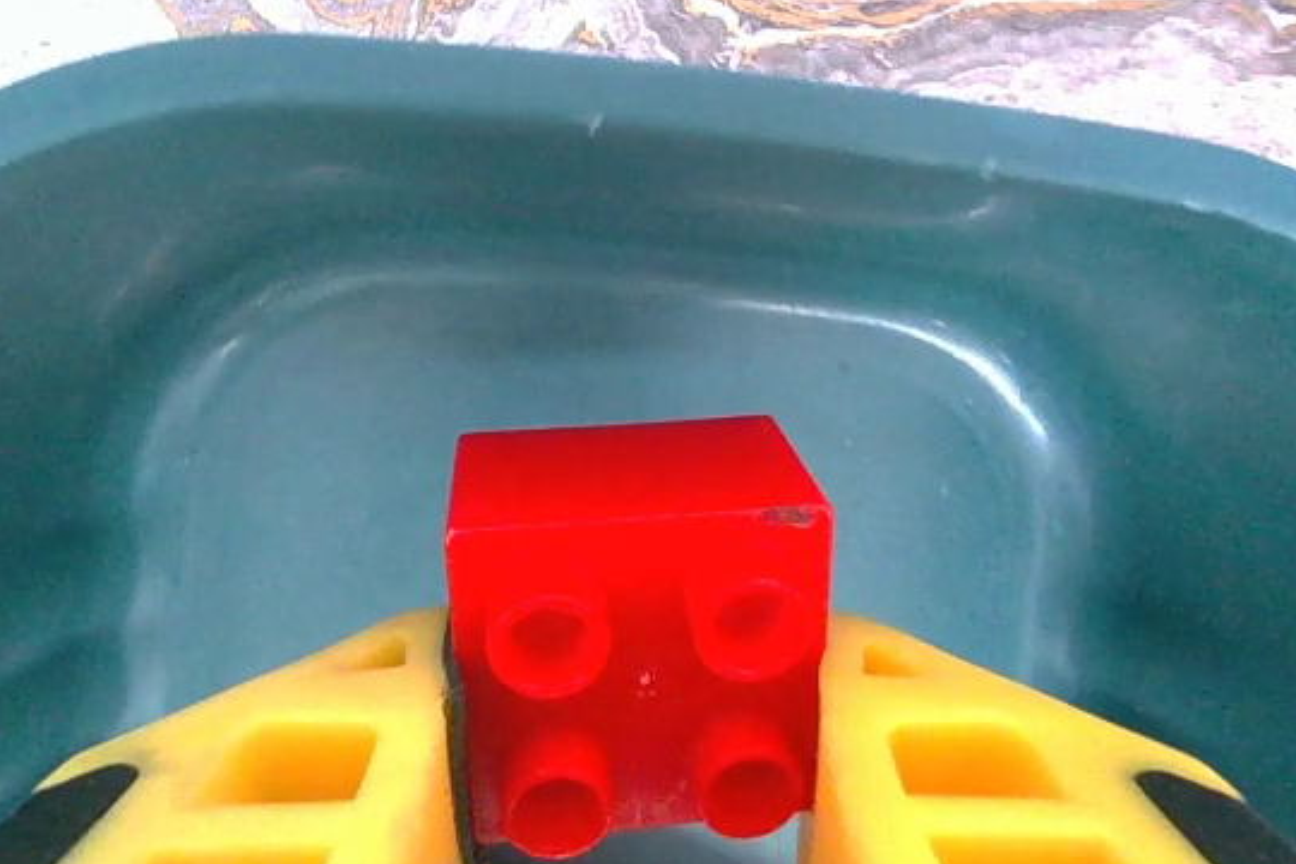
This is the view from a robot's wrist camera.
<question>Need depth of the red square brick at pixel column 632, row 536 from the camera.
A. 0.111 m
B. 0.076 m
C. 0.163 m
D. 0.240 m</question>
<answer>B</answer>
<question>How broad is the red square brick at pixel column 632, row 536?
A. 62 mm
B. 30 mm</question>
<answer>B</answer>
